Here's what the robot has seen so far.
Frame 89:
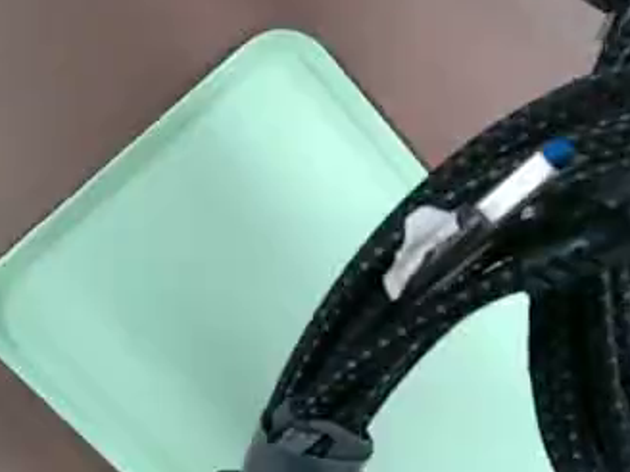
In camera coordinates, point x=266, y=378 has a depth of 18.7 inches.
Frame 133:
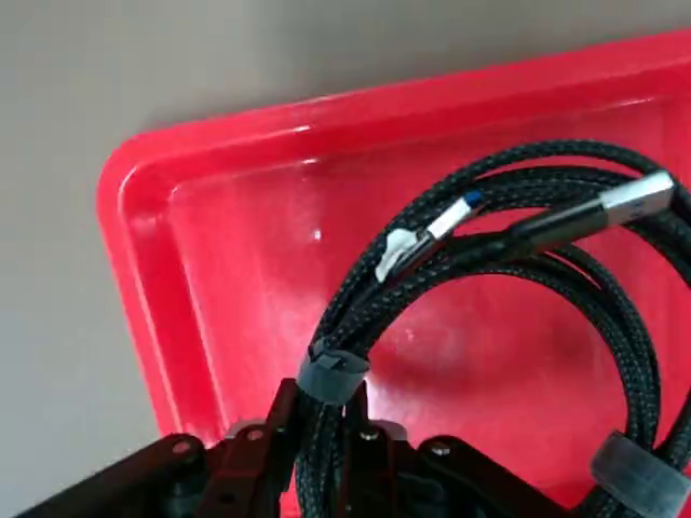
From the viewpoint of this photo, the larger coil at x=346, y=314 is 5.3 inches away.
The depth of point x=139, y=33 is 8.4 inches.
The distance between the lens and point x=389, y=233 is 5.1 inches.
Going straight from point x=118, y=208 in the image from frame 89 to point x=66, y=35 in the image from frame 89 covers 4.1 inches.
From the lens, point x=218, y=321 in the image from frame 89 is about 18.4 inches away.
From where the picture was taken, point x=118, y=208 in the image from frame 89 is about 17.9 inches away.
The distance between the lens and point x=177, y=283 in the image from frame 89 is 18.2 inches.
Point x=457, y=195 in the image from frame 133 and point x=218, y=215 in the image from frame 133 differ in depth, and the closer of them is point x=457, y=195 in the image from frame 133.
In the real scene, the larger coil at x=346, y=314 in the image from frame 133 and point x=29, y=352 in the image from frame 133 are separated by 9.0 inches, point to point.
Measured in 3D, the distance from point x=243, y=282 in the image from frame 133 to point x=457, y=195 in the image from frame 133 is 5.7 inches.
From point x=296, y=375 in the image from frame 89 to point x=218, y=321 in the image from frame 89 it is 13.5 inches.
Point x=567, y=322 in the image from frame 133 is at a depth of 9.2 inches.
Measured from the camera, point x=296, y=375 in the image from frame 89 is 5.2 inches away.
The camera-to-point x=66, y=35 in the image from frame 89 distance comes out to 17.5 inches.
